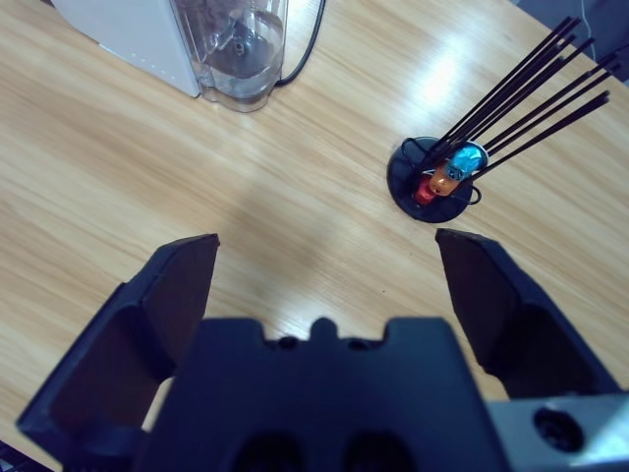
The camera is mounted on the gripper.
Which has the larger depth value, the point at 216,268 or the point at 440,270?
the point at 440,270

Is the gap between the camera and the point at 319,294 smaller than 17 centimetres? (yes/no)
no

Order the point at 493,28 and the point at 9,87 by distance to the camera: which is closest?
the point at 9,87

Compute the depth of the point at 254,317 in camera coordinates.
30.5 centimetres

